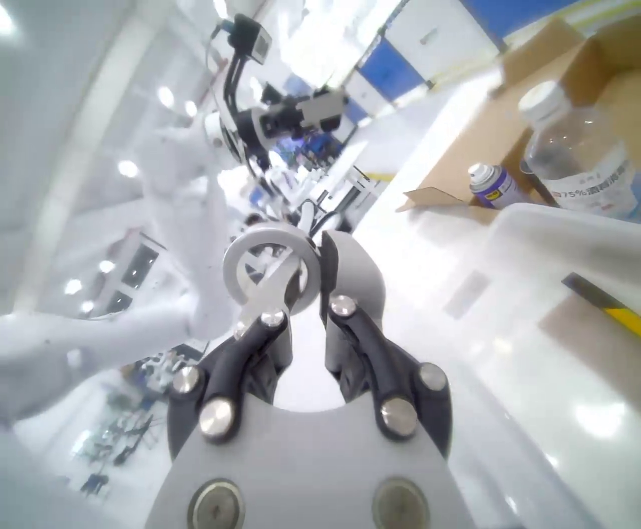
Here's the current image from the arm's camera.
depth check: the spot at pixel (114,148) beyond the spot at pixel (374,140)?
A. Yes
B. No
B
depth check: the spot at pixel (529,317) beyond the spot at pixel (203,295)?
A. Yes
B. No
B
depth check: the spot at pixel (513,436) beyond the spot at pixel (228,267)?
A. No
B. Yes
B
How far is the spot at pixel (492,124) from me, looking through this camera?
A. 93 centimetres
B. 44 centimetres
C. 64 centimetres
D. 136 centimetres
B
Measure how far the spot at pixel (513,436) and the spot at pixel (529,317) are from each other.
A. 13 centimetres
B. 9 centimetres
C. 19 centimetres
A
Checking: how far is the spot at pixel (114,148) from the spot at pixel (374,140)?
A. 405 centimetres
B. 880 centimetres
C. 597 centimetres
D. 1297 centimetres
A
